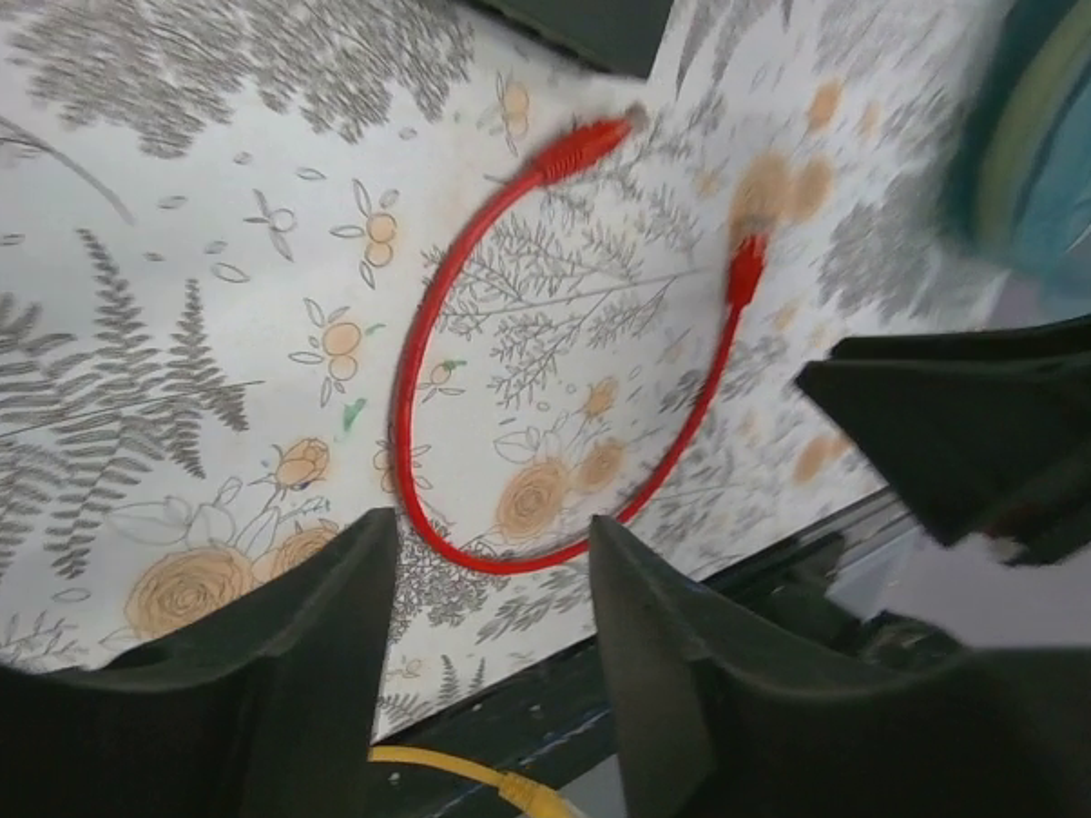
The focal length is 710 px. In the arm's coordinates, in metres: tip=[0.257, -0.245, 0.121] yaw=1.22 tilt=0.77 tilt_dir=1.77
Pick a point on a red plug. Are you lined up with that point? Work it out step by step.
Red plug: at (589, 144)
Spot straight below the gripper: (282, 375)
Gap right in the image ≈ 0.114 m
Gap up in the image ≈ 0.060 m
Image right, in the arm's axes = (cos(yaw), sin(yaw)) = (cos(1.22), sin(1.22)) = (0.344, 0.939)
Image up, in the arm's axes = (-sin(yaw), cos(yaw)) = (-0.939, 0.344)
Move = gap right × image right + gap up × image up = 0.114 × (0.344, 0.939) + 0.060 × (-0.939, 0.344) = (-0.017, 0.128) m
New position = tip + move = (0.257, -0.245) + (-0.017, 0.128) = (0.240, -0.117) m
Length of the move = √((-0.017)² + 0.128²) = 0.129 m
Lined up (within 0.02 m)? 0.129 ≥ 0.02, so no
